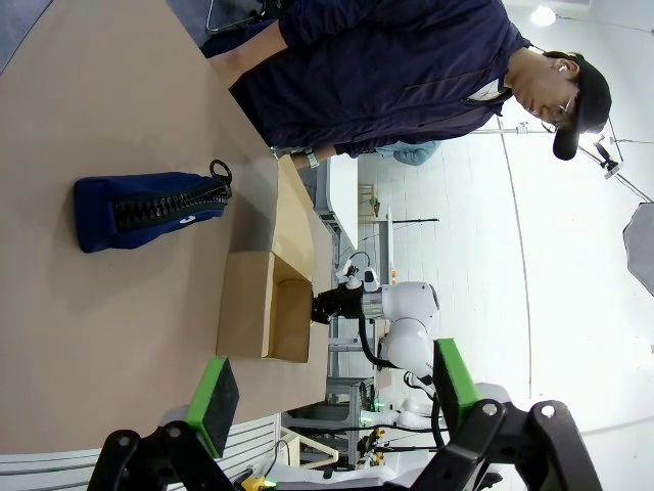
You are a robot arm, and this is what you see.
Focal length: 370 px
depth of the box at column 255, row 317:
58.8 cm
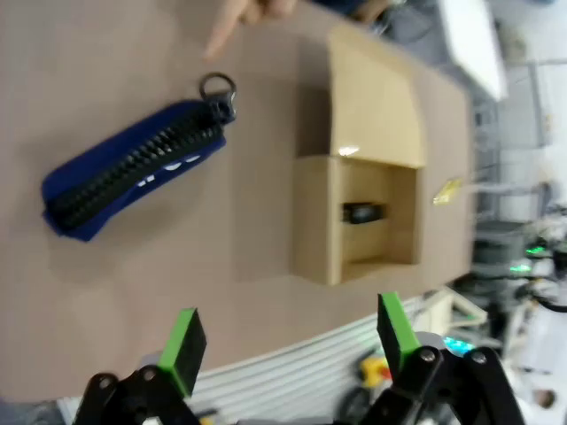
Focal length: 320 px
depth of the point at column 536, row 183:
182.7 cm
